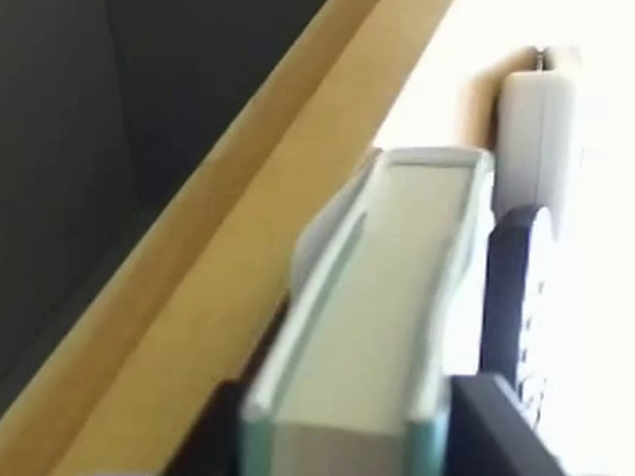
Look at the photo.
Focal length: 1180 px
The distance of the surface at (380, 290) from the surface at (13, 162) is about 40 centimetres.
The surface at (380, 290) lies at roughly 19 centimetres from the camera.
Between the surface at (7, 121) and the surface at (225, 324), the object deeper in the scene is the surface at (7, 121).
Measured point to point, the surface at (515, 411) and the surface at (225, 324) are 8 centimetres apart.
Seen from the camera, the surface at (13, 162) lies at a depth of 56 centimetres.
In camera coordinates, the surface at (15, 13) has a depth of 55 centimetres.
The vector from the surface at (7, 121) to the surface at (180, 127) has a length of 12 centimetres.
The distance between the lens and the surface at (515, 411) is 15 centimetres.
